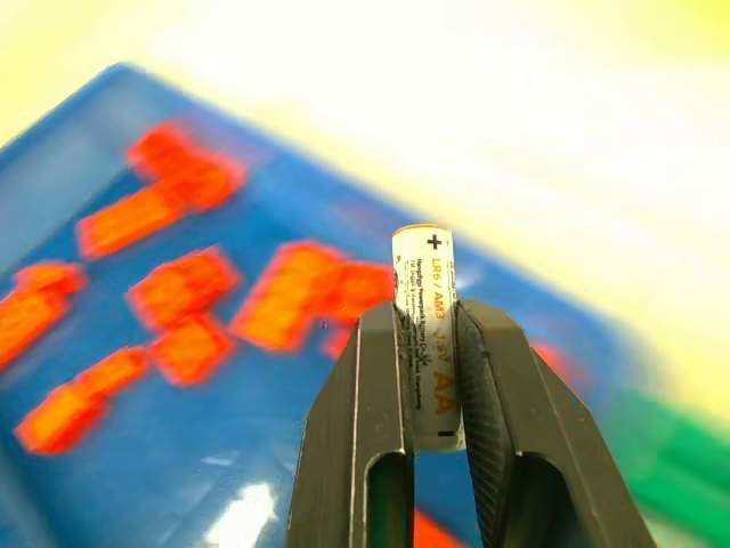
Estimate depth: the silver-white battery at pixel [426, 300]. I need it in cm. 9.3 cm
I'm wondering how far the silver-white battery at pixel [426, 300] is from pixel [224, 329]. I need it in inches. 6.4 in
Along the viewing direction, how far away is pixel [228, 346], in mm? 226 mm
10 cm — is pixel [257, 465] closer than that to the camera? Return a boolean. false
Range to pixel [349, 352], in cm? 7.5 cm
